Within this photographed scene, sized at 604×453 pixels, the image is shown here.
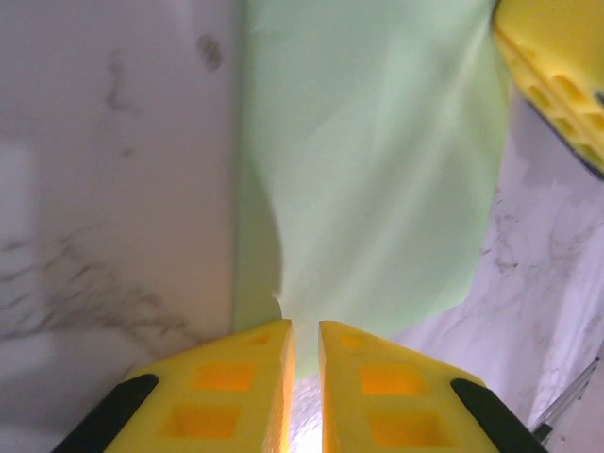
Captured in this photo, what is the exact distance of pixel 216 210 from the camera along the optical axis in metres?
0.068

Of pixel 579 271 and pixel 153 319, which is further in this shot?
pixel 579 271

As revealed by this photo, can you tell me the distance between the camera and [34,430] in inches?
2.38

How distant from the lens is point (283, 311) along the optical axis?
88 millimetres

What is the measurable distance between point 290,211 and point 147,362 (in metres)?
0.040

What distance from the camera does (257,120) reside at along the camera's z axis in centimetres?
6.6

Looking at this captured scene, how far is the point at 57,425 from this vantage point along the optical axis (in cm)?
6.3

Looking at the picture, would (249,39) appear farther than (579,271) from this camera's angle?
No

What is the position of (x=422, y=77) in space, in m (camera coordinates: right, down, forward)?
(0.030, -0.036, 0.090)

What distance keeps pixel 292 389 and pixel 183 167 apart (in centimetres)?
6.4

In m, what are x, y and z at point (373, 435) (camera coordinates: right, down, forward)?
(0.010, 0.029, 0.050)

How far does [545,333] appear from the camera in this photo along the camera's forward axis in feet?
0.898

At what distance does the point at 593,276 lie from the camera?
12.30 inches

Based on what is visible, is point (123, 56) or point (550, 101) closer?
point (123, 56)

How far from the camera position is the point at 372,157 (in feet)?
0.291

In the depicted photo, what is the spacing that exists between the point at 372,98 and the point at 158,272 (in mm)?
57

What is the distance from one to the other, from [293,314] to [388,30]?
0.068m
